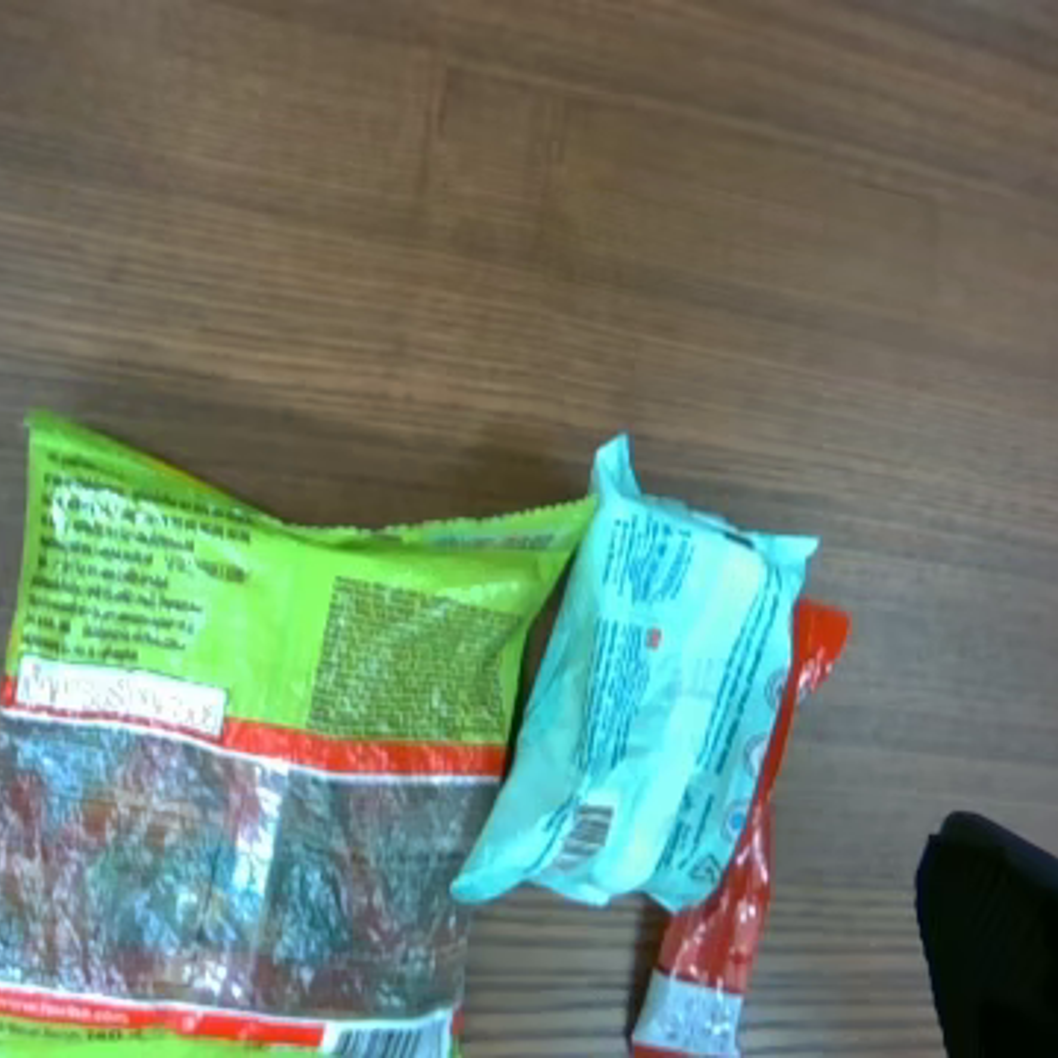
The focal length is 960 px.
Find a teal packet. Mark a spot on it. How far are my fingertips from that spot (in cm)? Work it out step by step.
Where the fingertips would meet: at (441, 869), depth ≈ 9.5 cm
Teal packet: at (627, 794), depth ≈ 24.8 cm
Ahead = object depth − fingertip depth = 24.8 − 9.5 = 15.3 cm
Right of the fingertips ≈ 4.7 cm
Down from the fingertips ≈ 3.5 cm
Straight-line distance = √(ahead² + right² + down²) = √(15.3² + 4.7² + 3.5²) = 16.4 cm
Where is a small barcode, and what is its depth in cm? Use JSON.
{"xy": [586, 836], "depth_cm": 24.6}
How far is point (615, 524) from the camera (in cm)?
24.7
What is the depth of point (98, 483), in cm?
22.0
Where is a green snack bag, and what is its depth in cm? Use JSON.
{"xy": [260, 674], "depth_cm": 22.9}
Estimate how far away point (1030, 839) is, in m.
0.332
